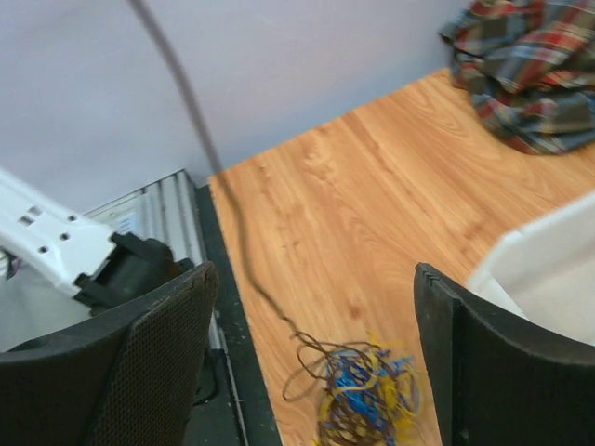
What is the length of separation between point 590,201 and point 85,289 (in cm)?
45.3

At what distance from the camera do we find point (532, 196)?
45.2 cm

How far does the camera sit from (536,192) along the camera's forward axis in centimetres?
45.2

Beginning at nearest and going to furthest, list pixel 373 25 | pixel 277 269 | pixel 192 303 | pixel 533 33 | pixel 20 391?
1. pixel 20 391
2. pixel 192 303
3. pixel 277 269
4. pixel 533 33
5. pixel 373 25

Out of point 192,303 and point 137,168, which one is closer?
point 192,303

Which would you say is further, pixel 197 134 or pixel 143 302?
pixel 197 134

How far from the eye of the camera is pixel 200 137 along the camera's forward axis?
0.680 meters

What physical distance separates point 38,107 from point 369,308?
527 millimetres

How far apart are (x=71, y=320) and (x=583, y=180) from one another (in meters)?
0.674

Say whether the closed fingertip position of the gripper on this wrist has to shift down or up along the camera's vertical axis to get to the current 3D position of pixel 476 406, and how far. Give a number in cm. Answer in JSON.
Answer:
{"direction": "down", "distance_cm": 2.1}

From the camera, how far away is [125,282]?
0.377m

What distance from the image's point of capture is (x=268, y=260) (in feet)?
1.704

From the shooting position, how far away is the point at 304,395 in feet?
1.289

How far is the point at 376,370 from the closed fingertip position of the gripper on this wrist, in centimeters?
24.9

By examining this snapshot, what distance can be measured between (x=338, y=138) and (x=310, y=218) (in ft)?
0.545

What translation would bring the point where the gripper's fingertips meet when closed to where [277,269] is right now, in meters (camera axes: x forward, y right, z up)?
(0.355, -0.031, -0.040)

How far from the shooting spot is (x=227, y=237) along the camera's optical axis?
571 millimetres

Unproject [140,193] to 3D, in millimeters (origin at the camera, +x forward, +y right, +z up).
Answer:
(698, -262, 50)

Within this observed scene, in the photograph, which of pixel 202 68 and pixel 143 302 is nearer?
pixel 143 302

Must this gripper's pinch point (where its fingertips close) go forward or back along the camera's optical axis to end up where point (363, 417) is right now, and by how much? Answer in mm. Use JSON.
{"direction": "forward", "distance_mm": 190}

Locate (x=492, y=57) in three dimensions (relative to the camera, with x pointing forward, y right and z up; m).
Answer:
(0.570, 0.292, 0.249)

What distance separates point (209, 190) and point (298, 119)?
0.652ft

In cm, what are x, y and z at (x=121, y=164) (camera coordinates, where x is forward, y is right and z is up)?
(67.4, -28.4, 9.5)

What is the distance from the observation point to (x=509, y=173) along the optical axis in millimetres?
484

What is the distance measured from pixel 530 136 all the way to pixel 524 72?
3.93 inches

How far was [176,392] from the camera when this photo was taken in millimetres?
113

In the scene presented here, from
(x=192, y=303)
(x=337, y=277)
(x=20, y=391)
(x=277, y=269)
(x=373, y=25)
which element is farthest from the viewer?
(x=373, y=25)
